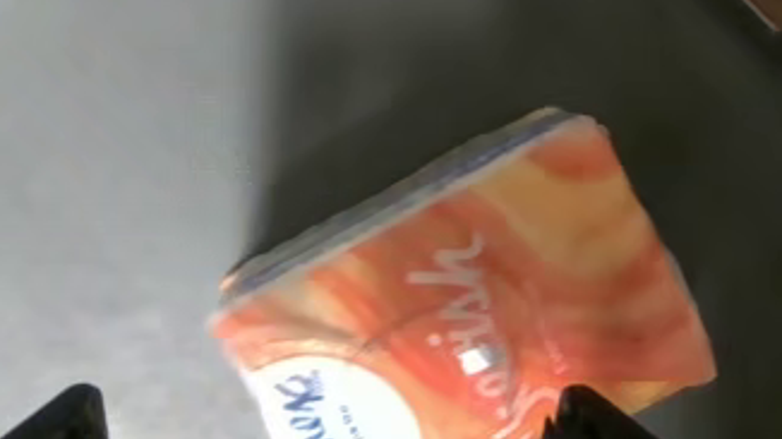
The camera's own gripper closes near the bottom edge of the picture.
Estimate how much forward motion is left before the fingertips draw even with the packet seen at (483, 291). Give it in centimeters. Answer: 3.2 centimetres ahead.
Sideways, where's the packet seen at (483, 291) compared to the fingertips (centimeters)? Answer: Close to 2.7 centimetres to the right.
